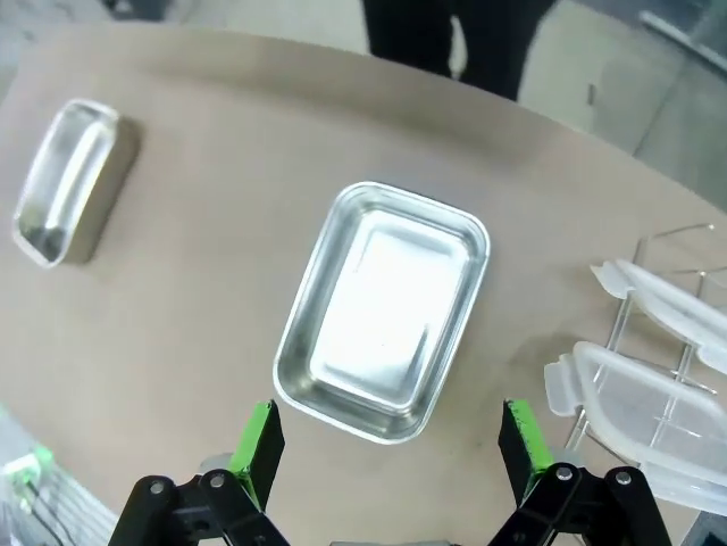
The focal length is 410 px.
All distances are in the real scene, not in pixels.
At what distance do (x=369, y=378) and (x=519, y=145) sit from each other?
9.96 inches

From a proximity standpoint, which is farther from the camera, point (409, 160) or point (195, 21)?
point (195, 21)

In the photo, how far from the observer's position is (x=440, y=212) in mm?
313

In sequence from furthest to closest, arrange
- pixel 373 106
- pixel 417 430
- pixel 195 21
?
1. pixel 195 21
2. pixel 373 106
3. pixel 417 430

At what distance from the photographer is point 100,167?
373mm

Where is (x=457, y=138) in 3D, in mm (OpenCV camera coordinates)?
(87, -133, 358)

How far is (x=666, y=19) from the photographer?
111.0 cm

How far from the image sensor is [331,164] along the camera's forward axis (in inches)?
14.81

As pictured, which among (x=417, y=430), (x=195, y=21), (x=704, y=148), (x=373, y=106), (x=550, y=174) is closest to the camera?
(x=417, y=430)

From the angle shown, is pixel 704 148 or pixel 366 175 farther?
pixel 704 148

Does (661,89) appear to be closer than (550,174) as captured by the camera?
No

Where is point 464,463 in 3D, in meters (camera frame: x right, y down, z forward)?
(0.091, 0.162, 0.339)

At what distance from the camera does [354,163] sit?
0.373 m

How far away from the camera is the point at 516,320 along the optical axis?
0.340m

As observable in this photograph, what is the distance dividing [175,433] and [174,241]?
0.203m

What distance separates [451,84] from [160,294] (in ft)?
1.191

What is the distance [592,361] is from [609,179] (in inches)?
6.68

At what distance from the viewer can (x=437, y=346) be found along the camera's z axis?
346mm

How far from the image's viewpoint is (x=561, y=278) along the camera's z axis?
0.335 m

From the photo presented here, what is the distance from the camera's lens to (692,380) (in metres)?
0.304

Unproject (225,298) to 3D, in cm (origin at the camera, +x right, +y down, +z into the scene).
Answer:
(-13.3, 1.5, 38.4)

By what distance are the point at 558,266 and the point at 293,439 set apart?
0.946ft

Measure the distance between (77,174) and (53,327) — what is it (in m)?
0.200
